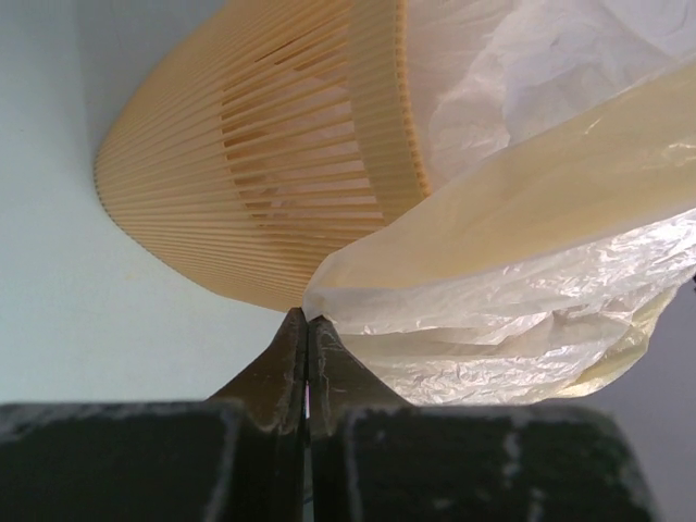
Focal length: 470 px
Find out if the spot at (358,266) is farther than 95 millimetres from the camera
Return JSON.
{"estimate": true}
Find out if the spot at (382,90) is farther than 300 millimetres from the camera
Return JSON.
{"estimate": false}
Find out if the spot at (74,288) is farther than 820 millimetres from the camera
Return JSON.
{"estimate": false}
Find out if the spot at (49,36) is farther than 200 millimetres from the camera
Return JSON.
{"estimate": true}
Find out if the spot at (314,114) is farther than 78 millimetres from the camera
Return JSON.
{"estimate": true}
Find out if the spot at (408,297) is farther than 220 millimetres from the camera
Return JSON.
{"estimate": false}
